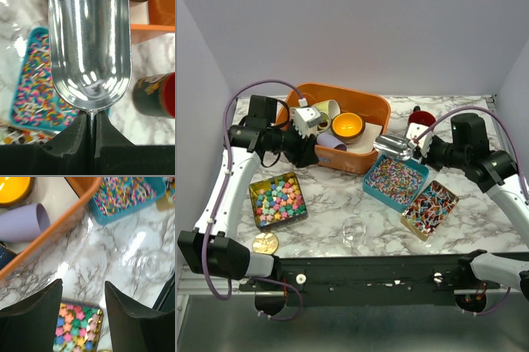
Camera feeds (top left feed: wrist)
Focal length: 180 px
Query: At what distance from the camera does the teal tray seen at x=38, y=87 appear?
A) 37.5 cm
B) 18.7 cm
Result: A
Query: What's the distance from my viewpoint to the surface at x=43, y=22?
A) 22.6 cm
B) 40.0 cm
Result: B
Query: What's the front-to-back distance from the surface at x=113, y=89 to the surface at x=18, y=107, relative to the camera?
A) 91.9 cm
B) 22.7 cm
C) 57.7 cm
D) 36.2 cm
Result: B
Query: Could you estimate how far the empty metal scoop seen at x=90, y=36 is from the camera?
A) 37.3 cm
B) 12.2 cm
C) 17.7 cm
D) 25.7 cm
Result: B
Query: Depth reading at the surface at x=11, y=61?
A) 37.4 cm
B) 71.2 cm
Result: A
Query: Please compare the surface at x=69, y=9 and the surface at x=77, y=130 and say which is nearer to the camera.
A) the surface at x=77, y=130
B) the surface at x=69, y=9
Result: A
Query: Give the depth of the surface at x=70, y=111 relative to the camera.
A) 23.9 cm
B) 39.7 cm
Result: B
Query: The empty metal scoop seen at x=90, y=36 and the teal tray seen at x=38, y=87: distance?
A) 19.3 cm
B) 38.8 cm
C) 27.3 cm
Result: C
